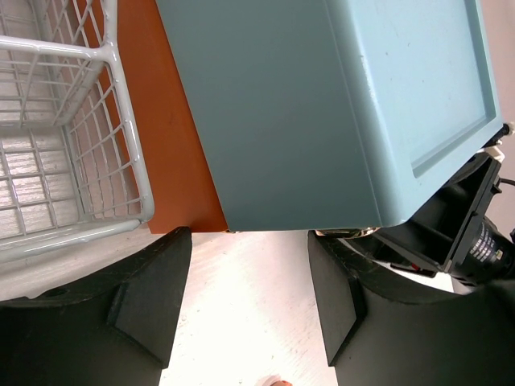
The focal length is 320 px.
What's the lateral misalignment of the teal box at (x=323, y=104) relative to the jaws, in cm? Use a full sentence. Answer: I need to move sideways to line up with the teal box at (x=323, y=104), and the move is 2.2 centimetres to the right.
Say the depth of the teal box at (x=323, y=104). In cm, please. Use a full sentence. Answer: The photo places the teal box at (x=323, y=104) at a depth of 8.0 centimetres.
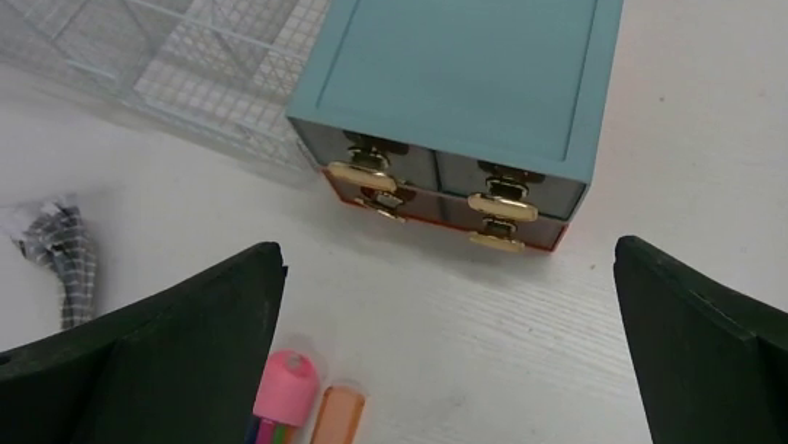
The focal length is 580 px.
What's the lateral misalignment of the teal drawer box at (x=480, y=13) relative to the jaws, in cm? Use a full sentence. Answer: I need to move sideways to line up with the teal drawer box at (x=480, y=13), and the move is 1.3 centimetres to the right.
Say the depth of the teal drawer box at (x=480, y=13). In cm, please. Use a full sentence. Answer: The photo places the teal drawer box at (x=480, y=13) at a depth of 32.5 centimetres.
